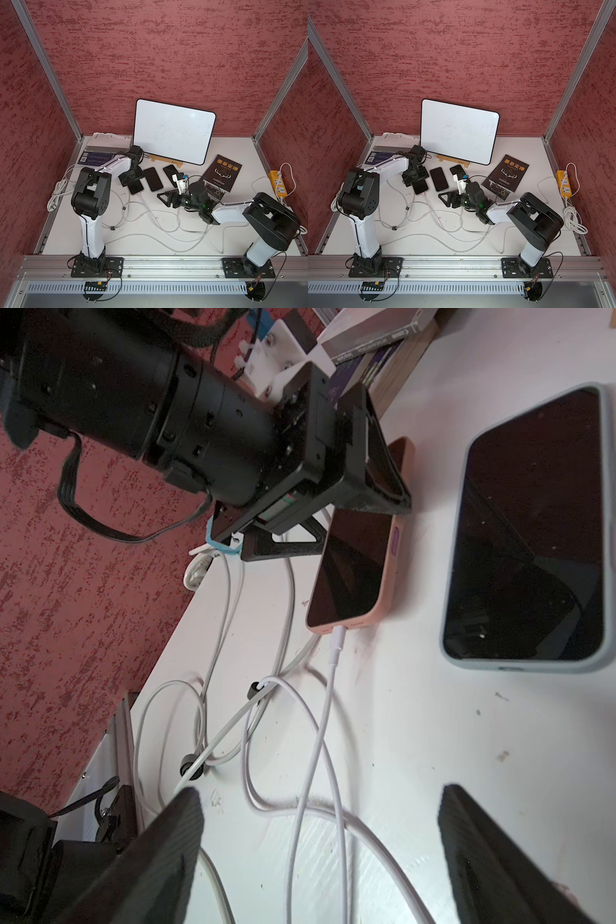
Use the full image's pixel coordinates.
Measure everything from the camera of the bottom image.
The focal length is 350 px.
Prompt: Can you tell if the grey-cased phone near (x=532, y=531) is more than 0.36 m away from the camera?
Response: no

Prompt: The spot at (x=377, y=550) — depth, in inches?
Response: 9.4

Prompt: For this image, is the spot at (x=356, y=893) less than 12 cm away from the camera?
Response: no

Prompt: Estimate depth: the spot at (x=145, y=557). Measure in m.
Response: 0.581

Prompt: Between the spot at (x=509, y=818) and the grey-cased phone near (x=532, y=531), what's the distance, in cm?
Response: 12.3

